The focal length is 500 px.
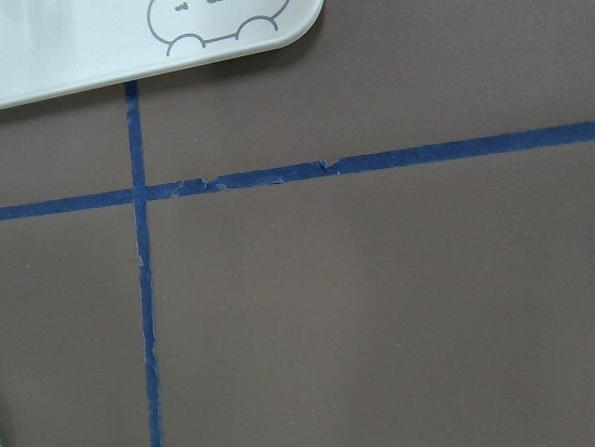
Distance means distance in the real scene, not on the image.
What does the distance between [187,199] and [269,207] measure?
0.058 m

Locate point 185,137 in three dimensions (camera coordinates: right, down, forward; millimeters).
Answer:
(-73, -56, 333)

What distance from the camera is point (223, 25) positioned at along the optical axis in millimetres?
323

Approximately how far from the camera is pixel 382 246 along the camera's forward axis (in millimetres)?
288

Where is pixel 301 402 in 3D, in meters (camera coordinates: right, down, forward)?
(0.002, 0.108, 0.301)

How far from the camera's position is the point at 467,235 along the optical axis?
273mm

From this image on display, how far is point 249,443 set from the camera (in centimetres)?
31.1

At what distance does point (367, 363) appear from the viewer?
28.9 centimetres

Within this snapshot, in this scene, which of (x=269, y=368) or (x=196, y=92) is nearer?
(x=269, y=368)

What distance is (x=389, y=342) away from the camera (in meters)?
0.285

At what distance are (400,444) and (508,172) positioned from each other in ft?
0.537

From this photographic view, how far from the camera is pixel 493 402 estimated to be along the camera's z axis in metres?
0.266

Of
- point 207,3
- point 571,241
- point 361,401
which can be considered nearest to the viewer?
point 571,241

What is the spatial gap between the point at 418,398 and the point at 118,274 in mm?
213

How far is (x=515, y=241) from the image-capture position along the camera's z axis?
0.868 feet

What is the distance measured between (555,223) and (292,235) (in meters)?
0.147

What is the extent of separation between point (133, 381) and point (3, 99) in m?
0.229

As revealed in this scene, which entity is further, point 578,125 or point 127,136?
point 127,136

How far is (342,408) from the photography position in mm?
293

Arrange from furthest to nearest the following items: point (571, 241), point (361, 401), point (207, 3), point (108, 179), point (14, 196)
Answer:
point (14, 196)
point (108, 179)
point (207, 3)
point (361, 401)
point (571, 241)

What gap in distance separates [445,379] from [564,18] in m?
0.204

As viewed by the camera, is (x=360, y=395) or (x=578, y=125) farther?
(x=360, y=395)

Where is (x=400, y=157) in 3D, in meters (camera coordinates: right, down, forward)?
(0.059, -0.038, 0.286)
